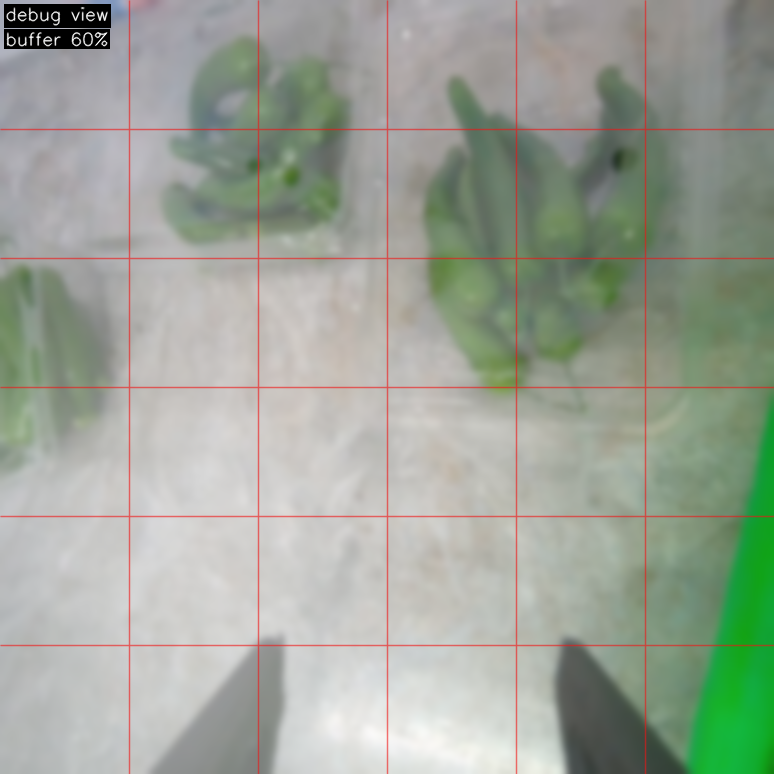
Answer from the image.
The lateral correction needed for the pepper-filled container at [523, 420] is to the right.
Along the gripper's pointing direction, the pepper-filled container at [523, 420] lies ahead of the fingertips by 14.1 cm.
